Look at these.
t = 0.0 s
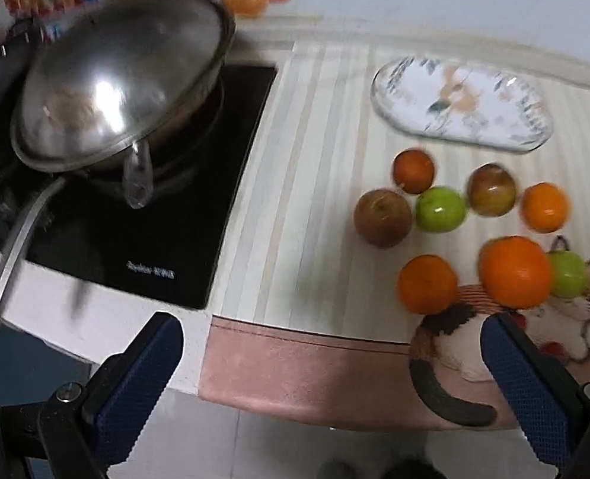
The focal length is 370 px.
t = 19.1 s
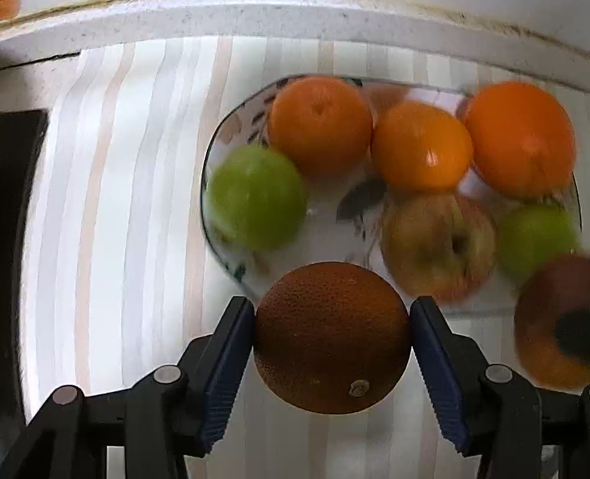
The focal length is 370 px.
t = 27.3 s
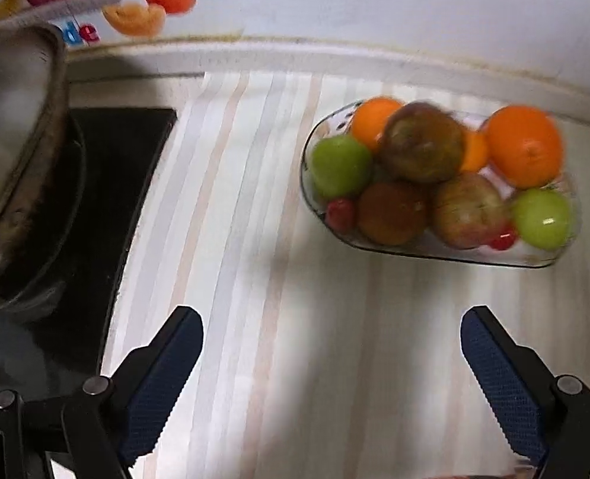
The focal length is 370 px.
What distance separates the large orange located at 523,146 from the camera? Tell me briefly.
Roughly 0.263 meters from the viewpoint.
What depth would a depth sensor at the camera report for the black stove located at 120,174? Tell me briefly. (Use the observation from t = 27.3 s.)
I'd estimate 0.360 meters.
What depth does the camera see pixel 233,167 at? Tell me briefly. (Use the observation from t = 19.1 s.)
About 0.180 meters from the camera.
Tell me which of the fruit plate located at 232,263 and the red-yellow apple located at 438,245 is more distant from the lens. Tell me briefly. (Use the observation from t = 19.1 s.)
Farther: the fruit plate
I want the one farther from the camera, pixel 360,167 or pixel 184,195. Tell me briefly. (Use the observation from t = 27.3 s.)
Pixel 184,195 is the more distant one.
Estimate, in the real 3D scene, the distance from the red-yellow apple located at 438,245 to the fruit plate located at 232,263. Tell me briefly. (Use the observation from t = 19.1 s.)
I'd say 0.113 meters.
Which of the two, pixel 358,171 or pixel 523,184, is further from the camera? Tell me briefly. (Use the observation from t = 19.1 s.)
My answer is pixel 358,171.
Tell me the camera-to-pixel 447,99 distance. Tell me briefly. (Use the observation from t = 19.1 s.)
It's about 0.234 meters away.
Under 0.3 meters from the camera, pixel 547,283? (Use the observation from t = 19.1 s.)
Yes
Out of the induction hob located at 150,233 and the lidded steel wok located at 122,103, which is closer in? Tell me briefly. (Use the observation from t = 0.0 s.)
It looks like the lidded steel wok is nearer.
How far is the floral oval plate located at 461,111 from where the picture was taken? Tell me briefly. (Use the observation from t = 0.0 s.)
Its depth is about 0.448 meters.
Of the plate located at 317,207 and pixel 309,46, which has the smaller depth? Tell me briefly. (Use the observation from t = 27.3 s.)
The plate located at 317,207 is nearer.
